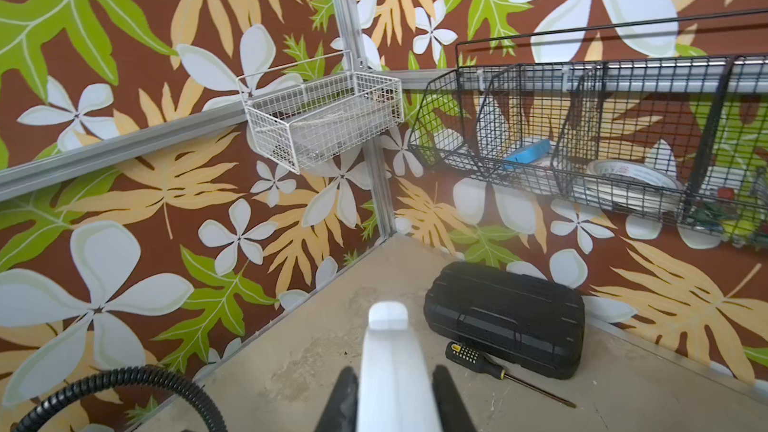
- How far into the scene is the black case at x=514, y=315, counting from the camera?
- I'd estimate 20.1 in.
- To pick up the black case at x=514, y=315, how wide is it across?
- Just about 5.6 in.
